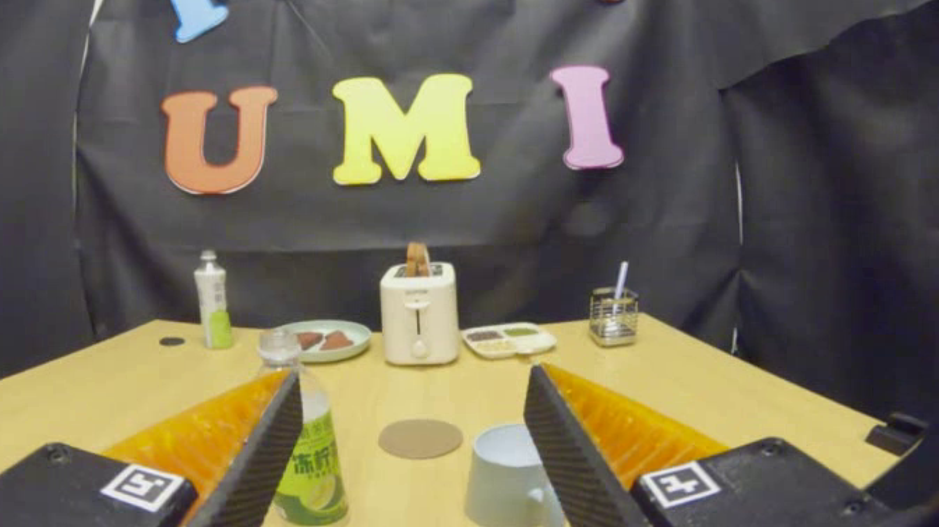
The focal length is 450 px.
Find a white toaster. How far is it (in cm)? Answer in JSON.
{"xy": [419, 314], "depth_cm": 67.6}
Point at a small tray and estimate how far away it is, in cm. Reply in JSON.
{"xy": [507, 340], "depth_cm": 75.3}
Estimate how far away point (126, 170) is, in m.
0.962
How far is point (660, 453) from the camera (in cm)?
7.8
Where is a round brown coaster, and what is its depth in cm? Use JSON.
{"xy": [422, 439], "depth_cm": 42.4}
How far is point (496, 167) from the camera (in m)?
1.010
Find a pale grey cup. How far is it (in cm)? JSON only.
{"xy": [509, 476], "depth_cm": 25.9}
